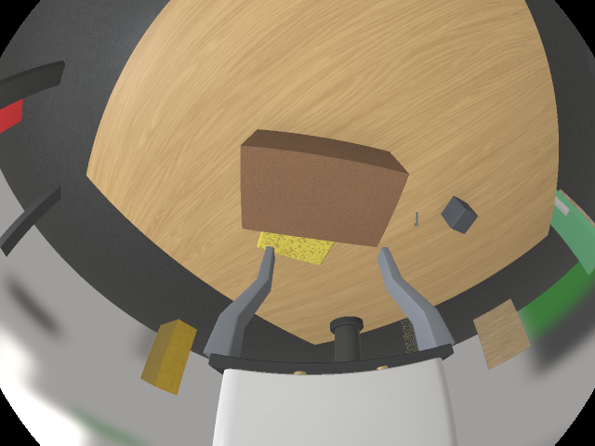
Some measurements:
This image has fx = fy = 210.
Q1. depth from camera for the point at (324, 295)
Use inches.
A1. 17.1 inches.

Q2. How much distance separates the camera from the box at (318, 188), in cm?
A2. 20.2 centimetres.

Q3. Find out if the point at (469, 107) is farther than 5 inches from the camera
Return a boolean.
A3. True

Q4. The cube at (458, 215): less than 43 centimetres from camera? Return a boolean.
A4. True

